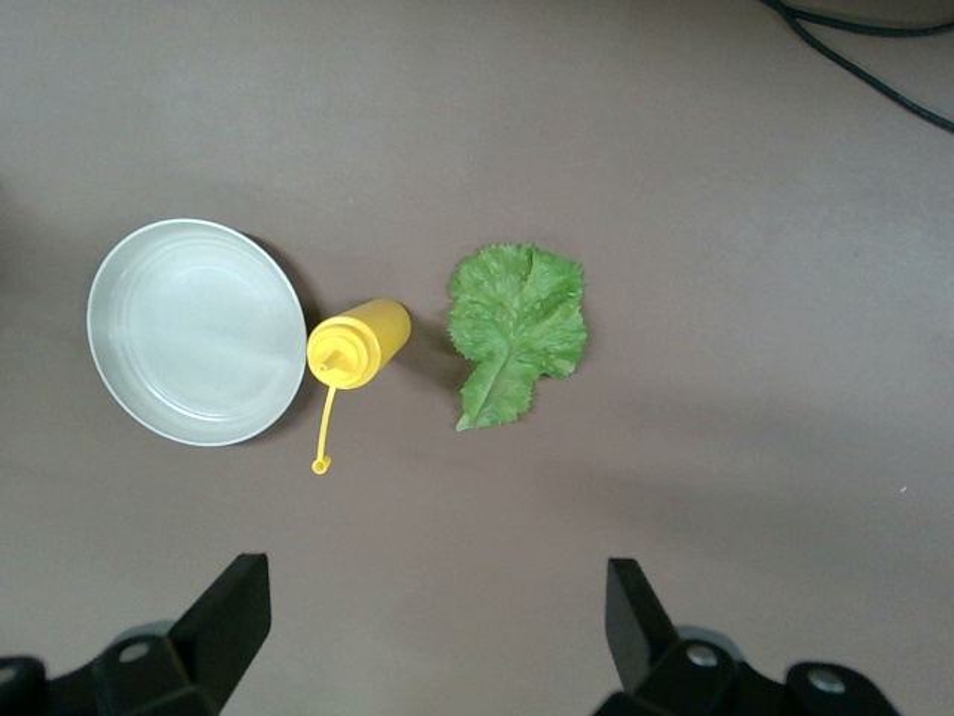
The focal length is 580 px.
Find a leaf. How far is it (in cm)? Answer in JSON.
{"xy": [517, 324], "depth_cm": 48.1}
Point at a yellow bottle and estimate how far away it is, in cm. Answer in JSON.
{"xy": [352, 343], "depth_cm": 35.6}
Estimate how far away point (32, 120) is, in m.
0.495
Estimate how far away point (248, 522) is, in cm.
55.6
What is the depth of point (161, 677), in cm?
9.9
